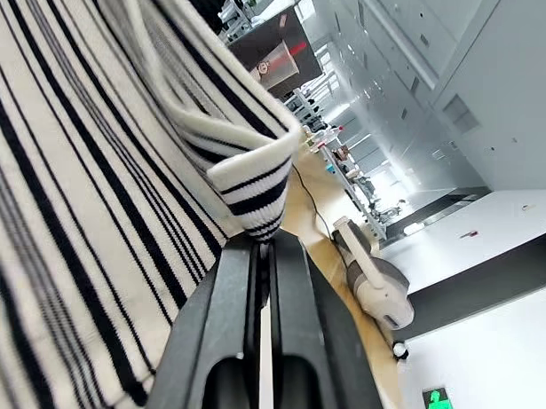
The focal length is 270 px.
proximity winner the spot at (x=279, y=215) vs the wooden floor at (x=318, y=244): The spot at (x=279, y=215).
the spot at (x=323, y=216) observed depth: 74 centimetres.
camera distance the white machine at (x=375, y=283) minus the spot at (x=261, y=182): 48 centimetres.
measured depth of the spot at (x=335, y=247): 66 centimetres.
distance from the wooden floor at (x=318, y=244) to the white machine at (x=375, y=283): 14 centimetres.
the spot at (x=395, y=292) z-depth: 54 centimetres.
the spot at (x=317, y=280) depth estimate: 7 centimetres.
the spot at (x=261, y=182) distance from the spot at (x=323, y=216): 69 centimetres.
